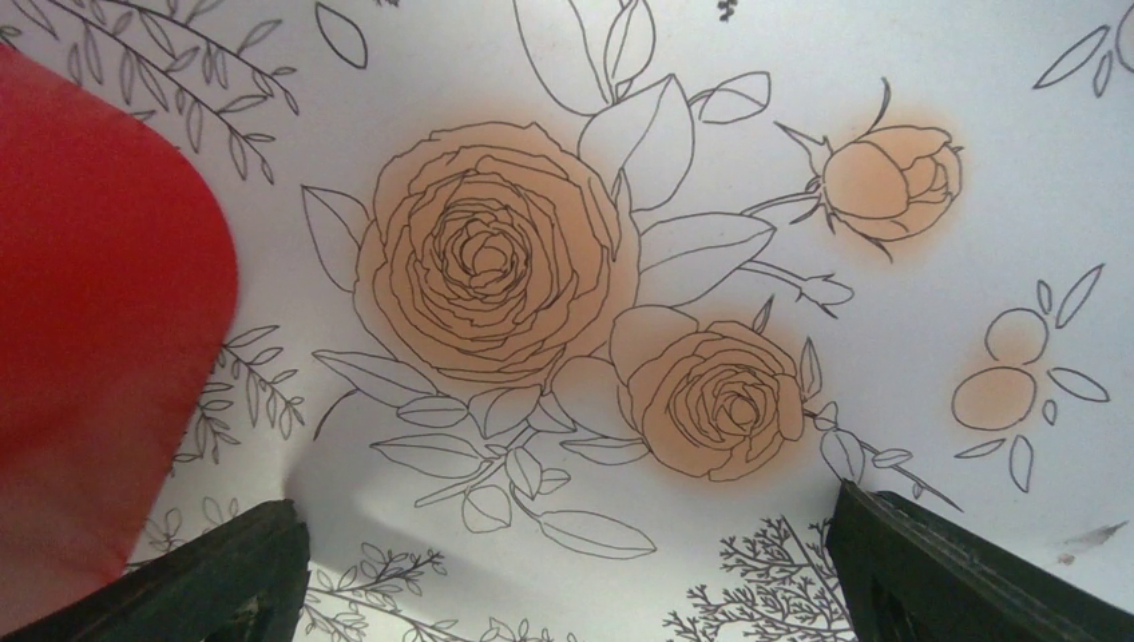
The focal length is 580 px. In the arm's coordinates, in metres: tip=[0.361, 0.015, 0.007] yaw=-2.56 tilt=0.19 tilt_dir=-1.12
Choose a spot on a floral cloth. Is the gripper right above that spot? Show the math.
Floral cloth: pixel (569, 562)
Going straight down, the gripper lands at: (581, 525)
Error right in the image ≈ -0.002 m
Error up in the image ≈ -0.007 m
Image right, in the arm's axes = (cos(yaw), sin(yaw)) = (cos(-2.56), sin(-2.56)) = (-0.836, -0.549)
Image up, in the arm's axes = (-sin(yaw), cos(yaw)) = (0.549, -0.836)
Move = error right · image right + error up · image up = -0.002 · (-0.836, -0.549) + (-0.007) · (0.549, -0.836) = (-0.002, 0.007) m
New position = tip + move = (0.361, 0.015) + (-0.002, 0.007) = (0.359, 0.022) m
Distance to move = √((-0.002)² + 0.007²) = 0.007 m
Lined up (within 0.02 m)? 0.007 < 0.02, so yes
